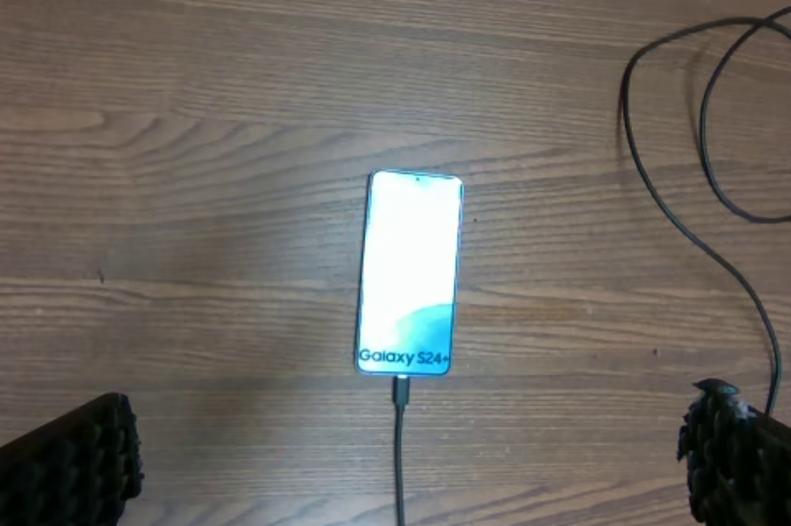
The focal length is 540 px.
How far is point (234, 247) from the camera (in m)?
0.401
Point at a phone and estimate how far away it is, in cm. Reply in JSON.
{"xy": [411, 249], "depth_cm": 42.0}
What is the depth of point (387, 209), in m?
0.418
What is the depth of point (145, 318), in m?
0.386
